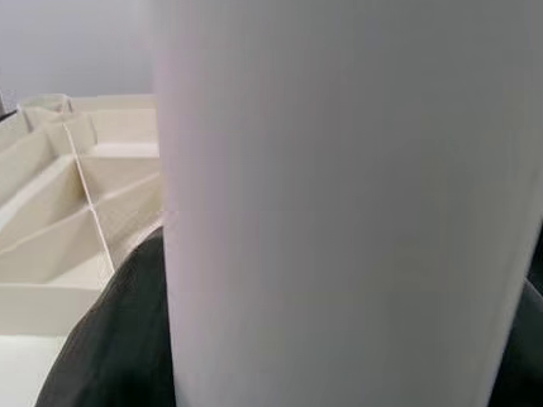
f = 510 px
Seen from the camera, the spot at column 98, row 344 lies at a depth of 6.0 cm.
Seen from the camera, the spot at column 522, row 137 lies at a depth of 5.4 cm.
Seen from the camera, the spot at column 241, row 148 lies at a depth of 5.5 cm.
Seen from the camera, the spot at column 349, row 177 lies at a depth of 5.4 cm.
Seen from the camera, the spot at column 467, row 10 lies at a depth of 4.8 cm.
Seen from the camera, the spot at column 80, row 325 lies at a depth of 6.5 cm.
